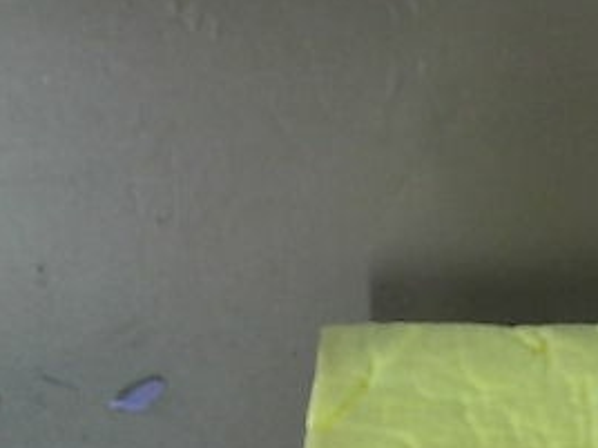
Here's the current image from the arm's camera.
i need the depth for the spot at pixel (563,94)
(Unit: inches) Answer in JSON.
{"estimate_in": 5.8}
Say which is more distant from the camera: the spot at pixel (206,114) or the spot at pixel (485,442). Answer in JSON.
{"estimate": "spot at pixel (206,114)"}
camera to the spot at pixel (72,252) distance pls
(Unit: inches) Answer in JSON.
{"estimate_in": 6.5}
